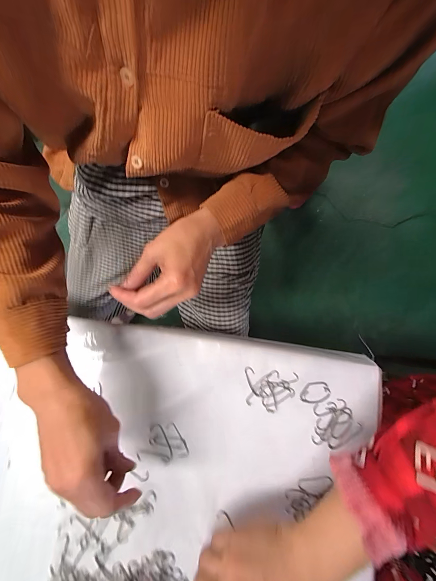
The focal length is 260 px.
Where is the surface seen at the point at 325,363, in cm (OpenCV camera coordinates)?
(14.5, 9.8, 35.2)

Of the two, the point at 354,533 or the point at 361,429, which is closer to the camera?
the point at 354,533

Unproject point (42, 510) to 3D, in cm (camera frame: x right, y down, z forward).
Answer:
(-20.8, 26.2, 30.9)

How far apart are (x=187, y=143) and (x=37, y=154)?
0.613ft

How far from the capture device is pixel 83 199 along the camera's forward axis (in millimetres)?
412

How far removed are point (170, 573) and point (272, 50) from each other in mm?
521

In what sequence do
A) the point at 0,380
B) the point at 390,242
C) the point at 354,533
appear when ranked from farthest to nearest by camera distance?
1. the point at 390,242
2. the point at 0,380
3. the point at 354,533

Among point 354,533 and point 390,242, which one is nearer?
point 354,533

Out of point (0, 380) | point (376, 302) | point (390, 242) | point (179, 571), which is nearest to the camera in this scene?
point (179, 571)

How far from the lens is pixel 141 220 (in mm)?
400

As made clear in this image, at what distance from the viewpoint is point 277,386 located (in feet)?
1.119

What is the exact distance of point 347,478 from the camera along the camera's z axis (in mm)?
234

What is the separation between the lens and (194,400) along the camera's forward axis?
1.096 ft

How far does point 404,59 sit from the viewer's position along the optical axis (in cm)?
20.8

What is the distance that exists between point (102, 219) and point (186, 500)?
0.418 meters

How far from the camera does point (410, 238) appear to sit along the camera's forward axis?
1499 millimetres

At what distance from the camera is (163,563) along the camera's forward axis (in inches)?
11.89

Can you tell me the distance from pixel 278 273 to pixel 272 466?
35.85 inches

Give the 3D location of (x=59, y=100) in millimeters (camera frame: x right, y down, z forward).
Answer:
(-139, -166, 228)

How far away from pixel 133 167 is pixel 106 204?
0.162 meters

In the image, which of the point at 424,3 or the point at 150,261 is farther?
the point at 150,261

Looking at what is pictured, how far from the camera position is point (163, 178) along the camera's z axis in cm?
33.1

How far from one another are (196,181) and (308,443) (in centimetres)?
36.0
